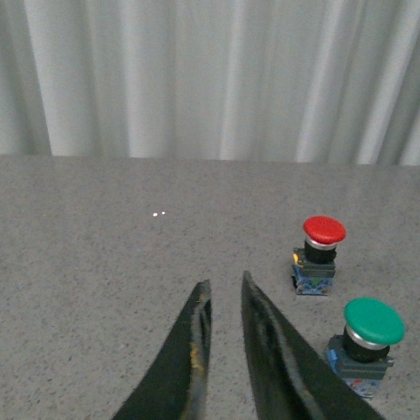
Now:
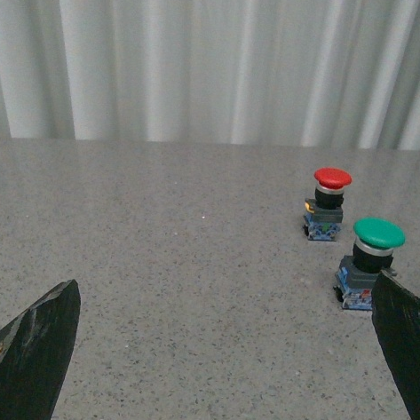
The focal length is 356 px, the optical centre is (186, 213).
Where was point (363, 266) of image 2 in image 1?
[355, 355]
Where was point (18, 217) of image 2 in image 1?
out of view
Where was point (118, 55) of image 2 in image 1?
[95, 65]
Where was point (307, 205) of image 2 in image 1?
[296, 257]
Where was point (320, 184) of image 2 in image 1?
[310, 237]
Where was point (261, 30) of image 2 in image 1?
[251, 38]
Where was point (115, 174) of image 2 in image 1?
[91, 202]
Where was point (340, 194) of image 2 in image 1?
[332, 249]
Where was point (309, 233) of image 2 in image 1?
[298, 287]
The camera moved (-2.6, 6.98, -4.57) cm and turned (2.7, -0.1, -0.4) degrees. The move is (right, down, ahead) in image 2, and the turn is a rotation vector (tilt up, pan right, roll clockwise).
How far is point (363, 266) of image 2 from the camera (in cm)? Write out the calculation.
In image 1: (355, 355)
Lens distortion: small
With the camera's turn undone = (355, 355) rotated by (-2.7, 0.1, 0.4) degrees = (358, 376)
Parallax in y = 376 - 266 = 110 px
Pixels from centre = 376 - 213 = 163 px
Depth = (focal length · move down - pixels from centre · move ahead) / parallax = (356 · 6.98 - 163 · (-4.57)) / 110 = (2484.88 - (-744.91)) / 110 = 3229.79 / 110 = 29.4 cm
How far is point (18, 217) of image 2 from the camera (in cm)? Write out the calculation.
In image 1: out of view, so can't triangulate
Depth ≈ 43.7 cm
